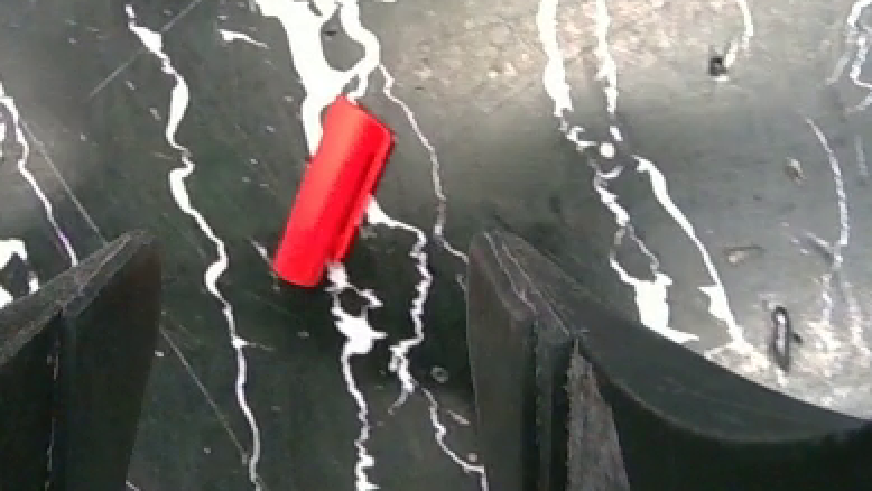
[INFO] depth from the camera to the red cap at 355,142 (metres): 0.190
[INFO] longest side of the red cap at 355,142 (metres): 0.040
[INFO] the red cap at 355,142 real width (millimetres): 15
